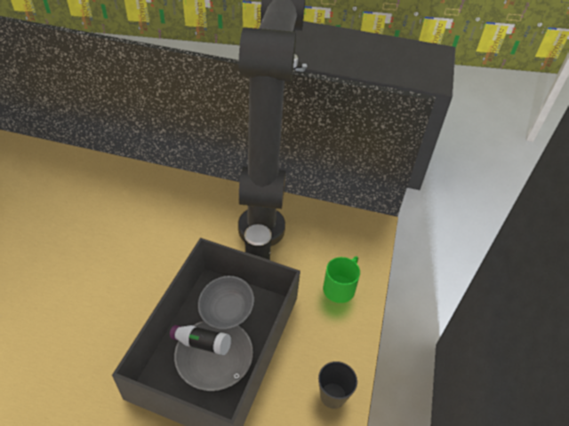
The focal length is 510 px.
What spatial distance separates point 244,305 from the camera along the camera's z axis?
118.0 cm

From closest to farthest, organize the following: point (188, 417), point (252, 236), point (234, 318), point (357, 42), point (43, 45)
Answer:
point (188, 417), point (234, 318), point (252, 236), point (43, 45), point (357, 42)

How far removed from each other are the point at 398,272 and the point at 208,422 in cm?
133.3

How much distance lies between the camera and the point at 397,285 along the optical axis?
6.902 ft

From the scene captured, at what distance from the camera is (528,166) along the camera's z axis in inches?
104.37

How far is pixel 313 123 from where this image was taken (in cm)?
145.3

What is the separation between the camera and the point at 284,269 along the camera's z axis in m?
1.20

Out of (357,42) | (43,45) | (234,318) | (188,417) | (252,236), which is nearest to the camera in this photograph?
(188,417)

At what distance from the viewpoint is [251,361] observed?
3.625 ft

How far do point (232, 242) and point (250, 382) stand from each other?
18.42 inches

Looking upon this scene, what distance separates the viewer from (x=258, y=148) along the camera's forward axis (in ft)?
3.87

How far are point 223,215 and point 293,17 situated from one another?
1.852 ft

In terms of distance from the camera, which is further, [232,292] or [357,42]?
[357,42]

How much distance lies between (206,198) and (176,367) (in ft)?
1.74

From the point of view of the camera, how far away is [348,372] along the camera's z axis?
1.08 m

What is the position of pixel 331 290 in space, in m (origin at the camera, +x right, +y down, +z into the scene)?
(0.115, 0.191, 1.251)

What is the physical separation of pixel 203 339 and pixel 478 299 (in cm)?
84.1

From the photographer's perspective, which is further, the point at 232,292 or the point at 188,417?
the point at 232,292

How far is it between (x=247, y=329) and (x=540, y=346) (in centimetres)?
62.3

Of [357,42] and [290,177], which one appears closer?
[290,177]

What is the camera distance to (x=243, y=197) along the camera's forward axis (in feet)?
4.14

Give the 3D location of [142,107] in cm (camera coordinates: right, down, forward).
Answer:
(-43.8, -32.6, 157.6)

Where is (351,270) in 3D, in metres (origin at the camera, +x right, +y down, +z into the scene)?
(0.170, 0.145, 1.289)
